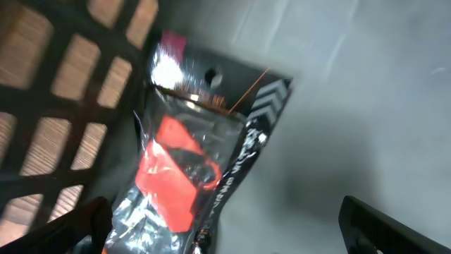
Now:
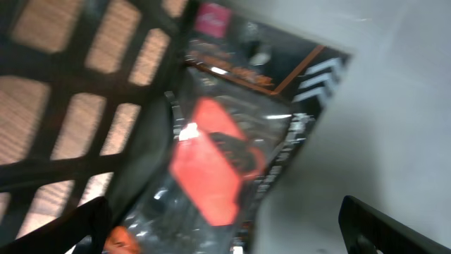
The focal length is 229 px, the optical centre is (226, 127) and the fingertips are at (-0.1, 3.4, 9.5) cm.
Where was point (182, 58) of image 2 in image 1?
[145, 82]
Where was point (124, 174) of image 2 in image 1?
[95, 186]
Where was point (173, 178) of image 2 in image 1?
[138, 189]
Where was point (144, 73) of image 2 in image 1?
[111, 97]
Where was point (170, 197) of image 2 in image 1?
[134, 207]
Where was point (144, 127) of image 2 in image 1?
[115, 143]
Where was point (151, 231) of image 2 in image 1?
[118, 239]
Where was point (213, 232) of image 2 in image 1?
[172, 238]
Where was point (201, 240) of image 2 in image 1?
[162, 245]
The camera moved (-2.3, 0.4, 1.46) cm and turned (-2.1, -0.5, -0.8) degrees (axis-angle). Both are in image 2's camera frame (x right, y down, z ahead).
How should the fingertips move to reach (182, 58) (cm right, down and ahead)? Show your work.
Match in image 1: (145, 82)
Lens distortion: small
Corrected for the turn = (145, 82) rotated by (2.1, 0.5, 0.8) degrees = (147, 72)
Parallax in x = 147 − 182 = -35 px
Pixels from centre = 147 − 226 = -79 px
Depth = (focal length × move right − pixels from centre × move ahead) / parallax = (229 × (-2.3) − (-79) × 1.46) / (-35) = (-526.7 − (-115.34)) / (-35) = -411.36 / (-35) = 11.8 cm
Right of the camera = (x − centre x) × depth / focal length = (182 − 226) × 11.8 / 229 = -2.3 cm
Down from the camera = (y − centre y) × depth / focal length = (58 − 127) × 11.8 / 229 = -3.6 cm
From the fingertips = (right, down, depth) − fingertips = (-2.3, -3.6, 11.8) − (-0.1, 3.4, 9.5) = (-2.2, -7.0, 2.3) cm
Would the fingertips close on that exact spot? no
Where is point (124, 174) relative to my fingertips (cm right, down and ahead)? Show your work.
Match in image 1: (95, 186)
Lens distortion: small
Corrected for the turn = (95, 186) rotated by (2.1, 0.5, 0.8) degrees = (98, 175)
Parallax in x = 98 − 124 = -26 px
Pixels from centre = 98 − 226 = -128 px
Depth = (focal length × move right − pixels from centre × move ahead) / parallax = (229 × (-2.3) − (-128) × 1.46) / (-26) = (-526.7 − (-186.88)) / (-26) = -339.82 / (-26) = 13.1 cm
Right of the camera = (x − centre x) × depth / focal length = (124 − 226) × 13.1 / 229 = -5.8 cm
Down from the camera = (y − centre y) × depth / focal length = (174 − 127) × 13.1 / 229 = 2.7 cm
From the fingertips = (right, down, depth) − fingertips = (-5.8, 2.7, 13.1) − (-0.1, 3.4, 9.5) = (-5.7, -0.7, 3.6) cm
Would the fingertips close on that exact spot? no
